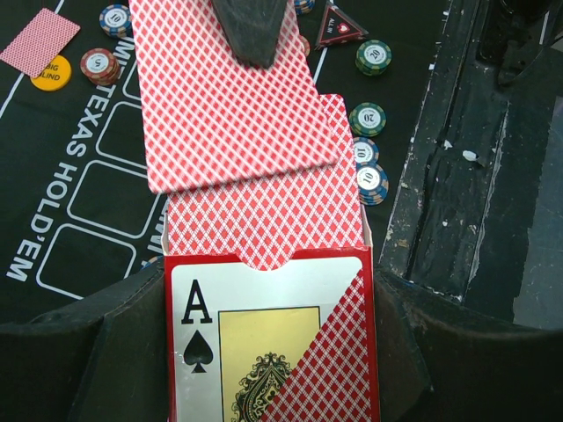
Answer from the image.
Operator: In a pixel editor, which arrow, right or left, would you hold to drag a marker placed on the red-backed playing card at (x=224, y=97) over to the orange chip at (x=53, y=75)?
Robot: Left.
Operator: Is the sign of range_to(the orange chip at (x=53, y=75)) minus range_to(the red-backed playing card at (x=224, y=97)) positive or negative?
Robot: Positive.
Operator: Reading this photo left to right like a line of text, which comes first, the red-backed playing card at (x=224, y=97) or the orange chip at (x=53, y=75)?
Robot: The orange chip.
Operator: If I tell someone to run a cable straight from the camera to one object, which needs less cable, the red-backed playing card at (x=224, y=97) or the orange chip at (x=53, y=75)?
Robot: The red-backed playing card.
